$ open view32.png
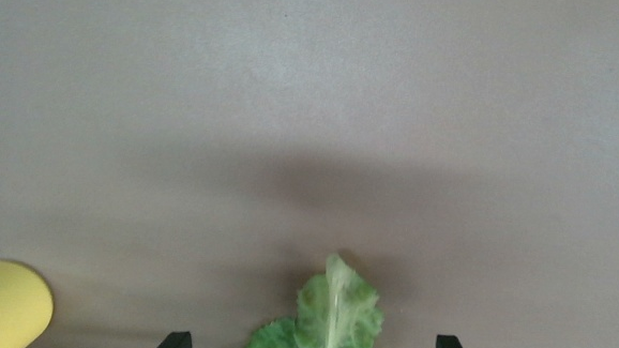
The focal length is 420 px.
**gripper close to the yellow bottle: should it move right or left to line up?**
left

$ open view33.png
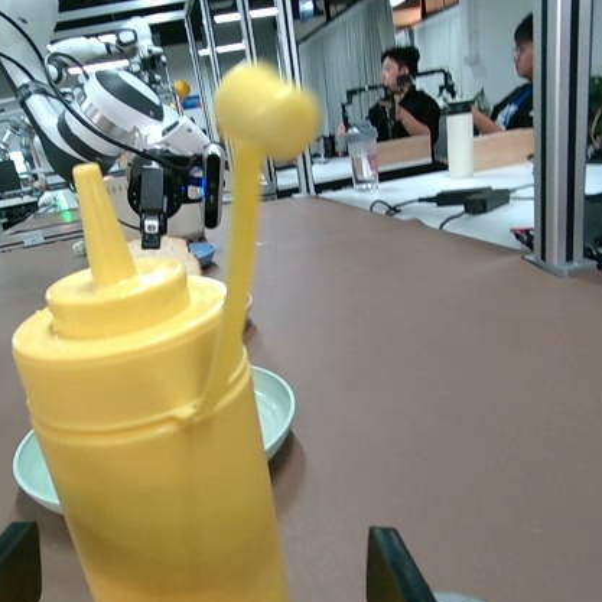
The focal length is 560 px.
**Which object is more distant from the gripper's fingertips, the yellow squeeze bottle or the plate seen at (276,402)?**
the plate

